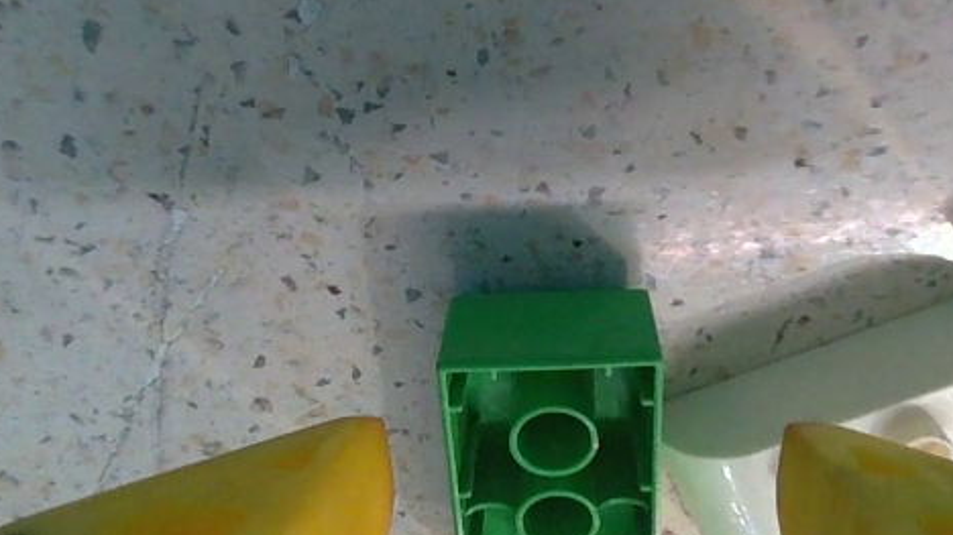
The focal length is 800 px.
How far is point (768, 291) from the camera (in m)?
0.13
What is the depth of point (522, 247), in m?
0.13
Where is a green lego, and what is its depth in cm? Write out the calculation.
Pixel: (552, 375)
Edge pixels: (453, 476), (656, 476)
Span in the image = 656 - 453 = 203 px
Real span ~ 3.1 cm
Depth = focal length * real span / span in the image = 800 * 3.1 / 203 = 12.2 cm
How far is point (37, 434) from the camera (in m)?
0.14
